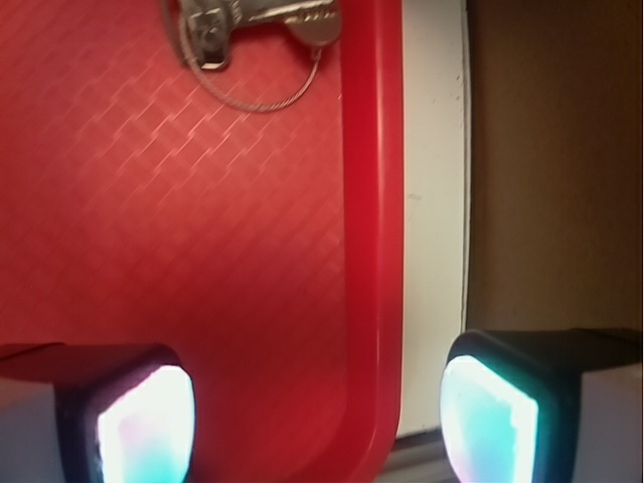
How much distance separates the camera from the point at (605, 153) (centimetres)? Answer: 9.4
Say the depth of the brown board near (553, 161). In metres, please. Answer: 0.111
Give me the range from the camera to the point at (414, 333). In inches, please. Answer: 5.9
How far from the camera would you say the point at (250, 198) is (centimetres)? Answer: 12.1
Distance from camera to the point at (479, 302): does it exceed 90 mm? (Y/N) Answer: Y
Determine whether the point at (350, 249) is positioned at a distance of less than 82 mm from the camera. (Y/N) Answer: N
